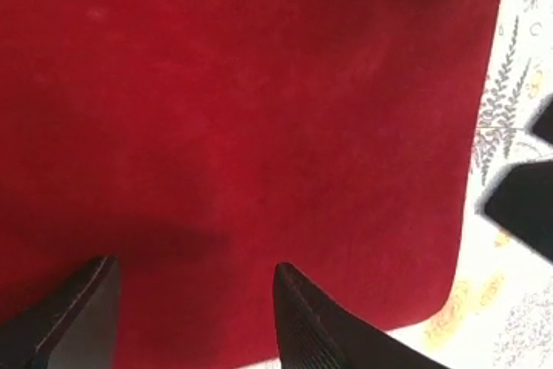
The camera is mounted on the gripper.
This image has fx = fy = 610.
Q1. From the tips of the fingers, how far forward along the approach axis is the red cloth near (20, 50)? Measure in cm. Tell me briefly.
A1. Estimated 1.5 cm.

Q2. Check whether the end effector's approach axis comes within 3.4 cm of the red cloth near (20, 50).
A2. no

